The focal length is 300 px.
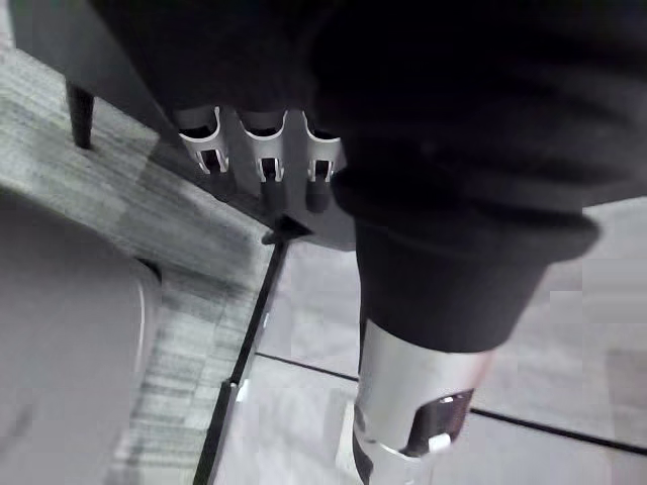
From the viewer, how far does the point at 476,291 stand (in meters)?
0.067

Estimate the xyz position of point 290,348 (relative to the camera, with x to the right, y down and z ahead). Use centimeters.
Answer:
(-8.8, 20.9, 65.6)

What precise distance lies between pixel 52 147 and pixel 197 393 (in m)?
0.530

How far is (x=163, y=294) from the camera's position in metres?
0.607

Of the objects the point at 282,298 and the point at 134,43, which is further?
the point at 282,298

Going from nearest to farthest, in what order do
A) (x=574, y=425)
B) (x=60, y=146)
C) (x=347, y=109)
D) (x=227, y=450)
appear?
(x=347, y=109)
(x=574, y=425)
(x=60, y=146)
(x=227, y=450)

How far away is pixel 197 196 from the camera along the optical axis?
66.2 centimetres

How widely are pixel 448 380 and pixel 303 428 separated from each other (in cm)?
52.7

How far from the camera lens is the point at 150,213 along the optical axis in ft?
1.964

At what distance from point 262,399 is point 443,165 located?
71.8 centimetres

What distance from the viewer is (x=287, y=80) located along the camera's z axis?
64mm

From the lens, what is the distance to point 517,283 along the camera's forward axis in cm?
6.7

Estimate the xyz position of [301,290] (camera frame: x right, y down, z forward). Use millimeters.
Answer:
(-69, 90, 705)

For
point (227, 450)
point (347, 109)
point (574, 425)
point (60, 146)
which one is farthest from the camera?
point (227, 450)

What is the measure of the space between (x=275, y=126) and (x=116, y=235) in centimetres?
58.7

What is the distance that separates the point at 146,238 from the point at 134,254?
0.035 metres

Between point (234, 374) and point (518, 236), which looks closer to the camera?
point (518, 236)

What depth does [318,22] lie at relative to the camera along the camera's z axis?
51 mm

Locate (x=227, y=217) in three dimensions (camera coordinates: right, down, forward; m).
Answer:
(-0.239, -0.079, 0.702)

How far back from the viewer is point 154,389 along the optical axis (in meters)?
0.590

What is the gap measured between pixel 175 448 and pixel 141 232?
435 mm

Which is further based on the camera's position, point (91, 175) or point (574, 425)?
point (91, 175)

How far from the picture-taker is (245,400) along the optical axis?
704 millimetres
